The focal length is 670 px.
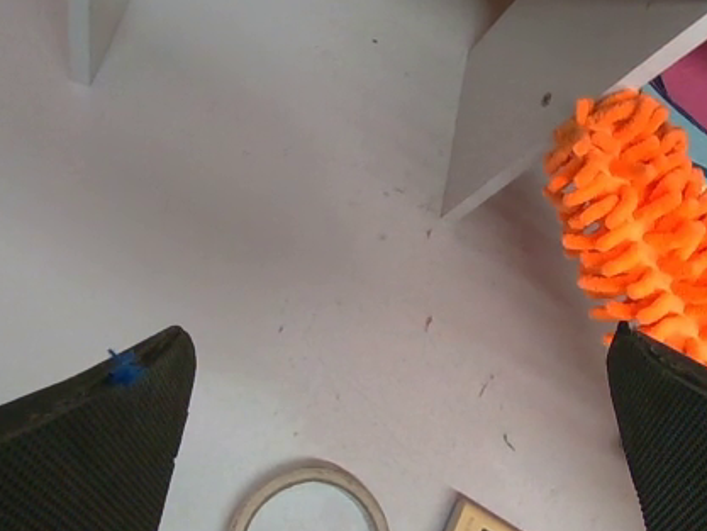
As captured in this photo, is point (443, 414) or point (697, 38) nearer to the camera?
point (697, 38)

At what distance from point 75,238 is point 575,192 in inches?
10.34

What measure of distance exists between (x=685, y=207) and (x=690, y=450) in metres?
0.219

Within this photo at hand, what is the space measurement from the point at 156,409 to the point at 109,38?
13.12 inches

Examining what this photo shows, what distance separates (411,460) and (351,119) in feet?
0.745

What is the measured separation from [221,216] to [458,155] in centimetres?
17.0

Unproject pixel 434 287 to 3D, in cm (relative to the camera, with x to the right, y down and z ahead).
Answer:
(5.4, 1.5, 44.0)

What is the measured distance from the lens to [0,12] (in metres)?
0.395

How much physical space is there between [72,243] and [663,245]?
11.91 inches

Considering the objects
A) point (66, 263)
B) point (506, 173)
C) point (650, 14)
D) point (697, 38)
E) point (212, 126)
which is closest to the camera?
point (697, 38)

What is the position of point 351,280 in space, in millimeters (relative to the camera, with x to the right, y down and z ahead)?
(0, 10, 420)

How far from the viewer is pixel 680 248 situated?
0.291m

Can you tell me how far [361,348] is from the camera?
0.409 meters

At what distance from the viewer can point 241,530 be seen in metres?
0.350

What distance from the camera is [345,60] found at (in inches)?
18.54

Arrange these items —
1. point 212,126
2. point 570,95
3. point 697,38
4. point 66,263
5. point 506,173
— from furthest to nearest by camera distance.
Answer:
point 212,126, point 506,173, point 66,263, point 570,95, point 697,38

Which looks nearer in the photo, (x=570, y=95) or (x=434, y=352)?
(x=570, y=95)

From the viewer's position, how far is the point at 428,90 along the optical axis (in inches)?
19.24

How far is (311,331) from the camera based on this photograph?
1.316 ft

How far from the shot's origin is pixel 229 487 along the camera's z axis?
35.8cm

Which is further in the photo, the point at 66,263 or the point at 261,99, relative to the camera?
the point at 261,99

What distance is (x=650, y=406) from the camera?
0.120m

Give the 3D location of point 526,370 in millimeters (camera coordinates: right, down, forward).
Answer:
(117, 71, 444)
